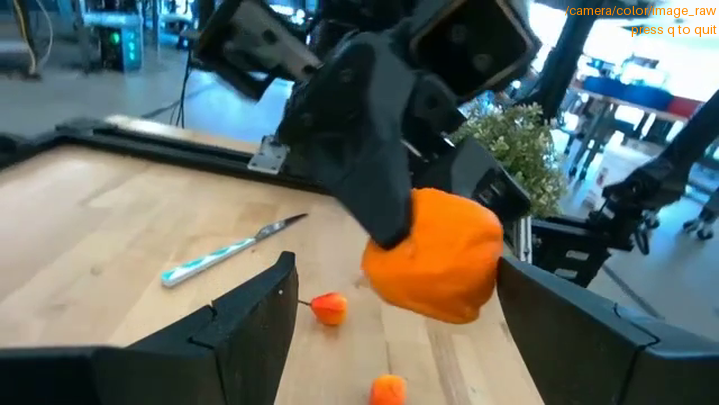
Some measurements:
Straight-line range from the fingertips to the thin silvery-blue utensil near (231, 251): 35 centimeters.
